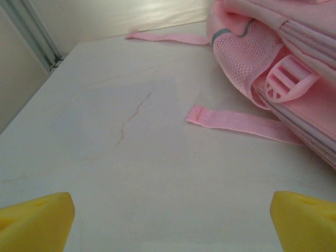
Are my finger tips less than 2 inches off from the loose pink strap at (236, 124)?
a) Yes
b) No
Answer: b) No
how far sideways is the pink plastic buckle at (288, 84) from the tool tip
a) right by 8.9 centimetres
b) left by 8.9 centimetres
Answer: a) right by 8.9 centimetres
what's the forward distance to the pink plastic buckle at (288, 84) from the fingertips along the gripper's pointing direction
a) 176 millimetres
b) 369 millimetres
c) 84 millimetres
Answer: c) 84 millimetres
